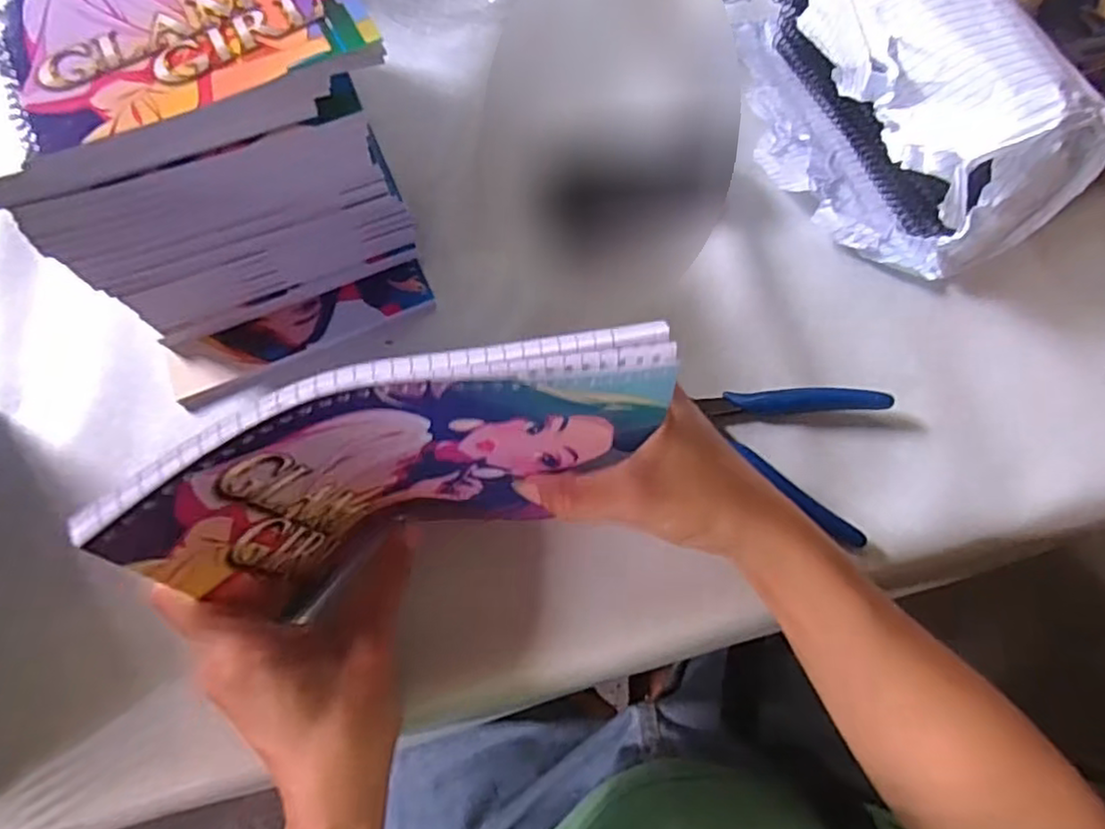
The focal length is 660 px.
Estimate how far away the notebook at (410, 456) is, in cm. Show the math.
Edges: (123, 567), (670, 326)
Physical size ~ 24.9 cm
Size in pixels = sqrt((670 - 123)**2 + (567 - 326)**2) = 598 px
Depth = focal length * physical size / size in pixels = 660 * 24.9 / 598 = 27.5 cm
